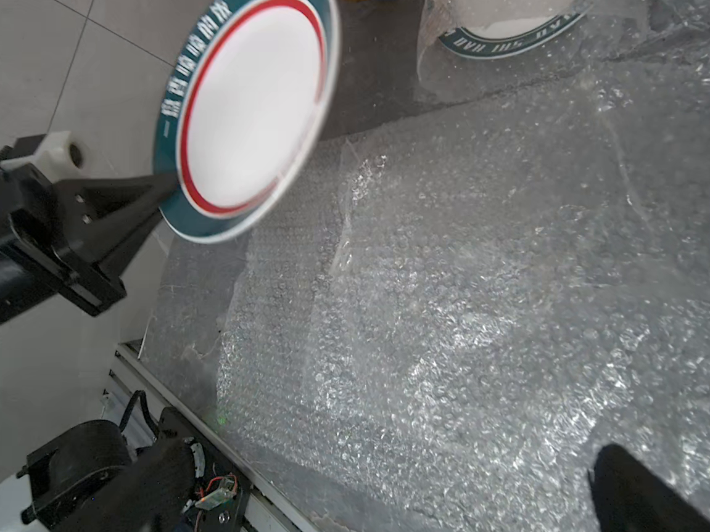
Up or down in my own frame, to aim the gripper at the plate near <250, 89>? up
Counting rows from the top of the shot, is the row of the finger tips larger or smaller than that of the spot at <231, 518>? smaller
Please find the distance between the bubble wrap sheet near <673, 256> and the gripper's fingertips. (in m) approximately 0.222 m
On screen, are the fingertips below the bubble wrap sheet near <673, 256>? yep
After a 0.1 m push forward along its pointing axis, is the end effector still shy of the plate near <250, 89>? yep
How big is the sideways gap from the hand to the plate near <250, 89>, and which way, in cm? left: 11.5 cm
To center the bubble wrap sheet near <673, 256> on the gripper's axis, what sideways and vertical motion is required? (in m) right: 0.159 m, down: 0.037 m
